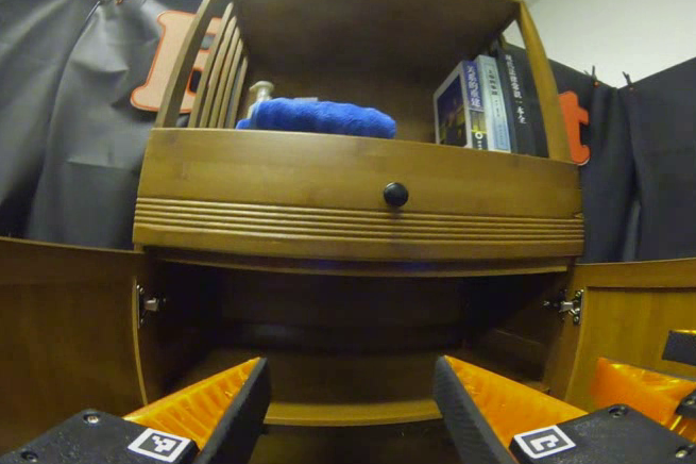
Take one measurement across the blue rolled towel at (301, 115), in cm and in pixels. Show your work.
Actual size: about 17.0 cm
Opposite edges: (251, 112), (394, 121)
Size in pixels = sqrt((394 - 251)^2 + (121 - 112)^2) = 143 px
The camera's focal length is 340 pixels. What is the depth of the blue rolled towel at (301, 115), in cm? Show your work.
Depth = focal length * actual size / size in pixels = 340 * 17.0 / 143 = 40.4 cm
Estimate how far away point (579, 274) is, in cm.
33.5
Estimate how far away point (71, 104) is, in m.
0.544
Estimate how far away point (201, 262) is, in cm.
30.5
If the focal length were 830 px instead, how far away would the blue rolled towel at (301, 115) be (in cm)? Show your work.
Depth = focal length * actual size / size in pixels = 830 * 17.0 / 143 = 98.7 cm
